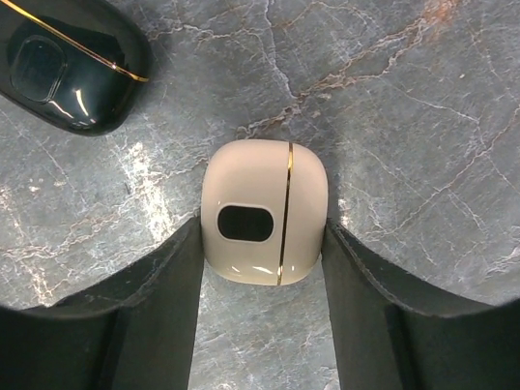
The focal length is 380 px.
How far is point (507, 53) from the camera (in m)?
0.139
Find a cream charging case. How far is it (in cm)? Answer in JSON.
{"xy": [265, 189], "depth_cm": 12.5}
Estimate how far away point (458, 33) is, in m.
0.137
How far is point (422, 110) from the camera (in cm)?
14.4
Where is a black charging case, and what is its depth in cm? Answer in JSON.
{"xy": [52, 45], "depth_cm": 11.5}
